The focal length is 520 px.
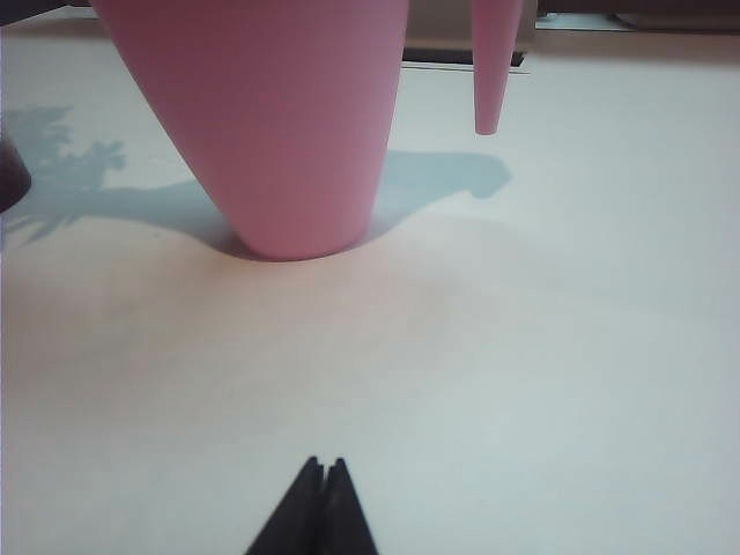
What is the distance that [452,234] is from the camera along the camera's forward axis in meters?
0.327

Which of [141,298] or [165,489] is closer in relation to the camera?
[165,489]

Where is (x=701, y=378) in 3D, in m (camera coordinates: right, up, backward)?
(0.140, -0.044, -0.228)

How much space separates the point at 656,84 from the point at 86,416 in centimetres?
51.9

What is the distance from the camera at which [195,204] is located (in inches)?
14.98

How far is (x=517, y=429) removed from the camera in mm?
215

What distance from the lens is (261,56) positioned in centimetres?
20.5

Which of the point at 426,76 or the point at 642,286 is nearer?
the point at 642,286

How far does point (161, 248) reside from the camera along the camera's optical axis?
33.9 cm

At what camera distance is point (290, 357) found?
0.255 metres

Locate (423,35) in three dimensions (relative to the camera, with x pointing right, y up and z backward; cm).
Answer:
(5.8, 29.8, -65.3)

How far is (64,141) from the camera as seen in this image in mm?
488

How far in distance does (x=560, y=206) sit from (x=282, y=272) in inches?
7.17

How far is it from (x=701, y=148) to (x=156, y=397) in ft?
1.304

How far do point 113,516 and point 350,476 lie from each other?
0.090 metres

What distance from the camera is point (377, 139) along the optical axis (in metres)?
0.272

